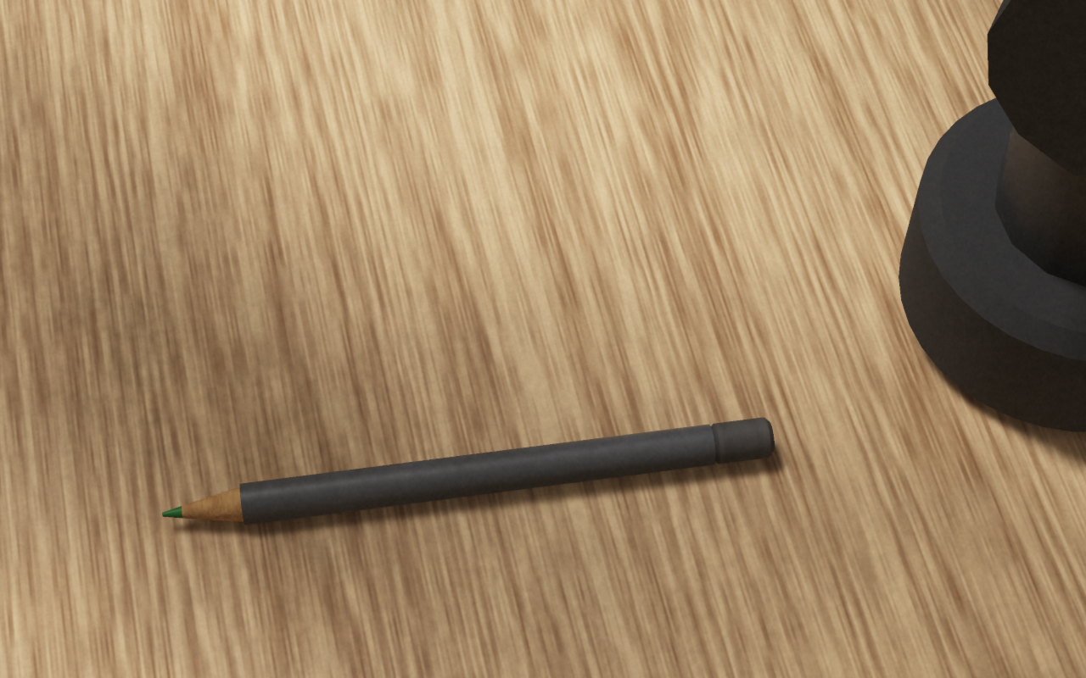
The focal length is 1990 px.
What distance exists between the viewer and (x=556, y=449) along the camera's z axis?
417mm

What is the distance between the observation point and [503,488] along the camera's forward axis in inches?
16.38

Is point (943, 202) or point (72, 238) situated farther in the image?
point (72, 238)

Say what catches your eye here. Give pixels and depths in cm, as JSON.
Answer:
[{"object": "pen", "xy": [485, 473], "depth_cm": 41.4}]

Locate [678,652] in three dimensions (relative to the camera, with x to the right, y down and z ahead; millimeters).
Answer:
(27, 63, 401)

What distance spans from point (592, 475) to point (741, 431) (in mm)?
33

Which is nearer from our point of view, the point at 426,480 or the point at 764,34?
the point at 426,480

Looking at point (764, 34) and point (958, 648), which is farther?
point (764, 34)

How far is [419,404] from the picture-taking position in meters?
0.43

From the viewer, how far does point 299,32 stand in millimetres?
492

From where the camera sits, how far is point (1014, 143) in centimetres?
40.3

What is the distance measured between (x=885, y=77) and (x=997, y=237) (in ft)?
0.27

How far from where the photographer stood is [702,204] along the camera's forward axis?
463 millimetres

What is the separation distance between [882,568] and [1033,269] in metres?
0.07

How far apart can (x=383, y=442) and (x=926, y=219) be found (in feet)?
0.41

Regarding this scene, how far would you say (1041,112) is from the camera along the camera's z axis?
361 mm

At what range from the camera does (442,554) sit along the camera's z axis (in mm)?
413

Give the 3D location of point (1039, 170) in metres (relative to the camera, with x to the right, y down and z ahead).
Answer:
(0.098, -0.033, 0.393)
